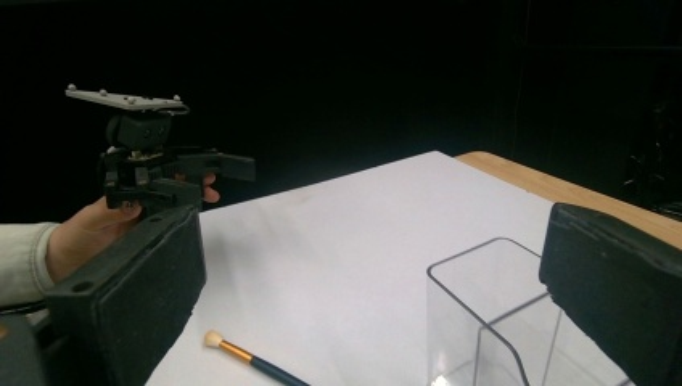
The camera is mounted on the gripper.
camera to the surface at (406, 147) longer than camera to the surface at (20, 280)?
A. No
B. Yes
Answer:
B. Yes
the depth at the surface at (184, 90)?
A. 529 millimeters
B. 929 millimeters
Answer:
B. 929 millimeters
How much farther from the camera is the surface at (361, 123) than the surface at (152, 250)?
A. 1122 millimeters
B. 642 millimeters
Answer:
A. 1122 millimeters
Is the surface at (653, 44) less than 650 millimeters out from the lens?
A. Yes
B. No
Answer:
B. No
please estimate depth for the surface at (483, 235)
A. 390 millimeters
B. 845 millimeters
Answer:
A. 390 millimeters
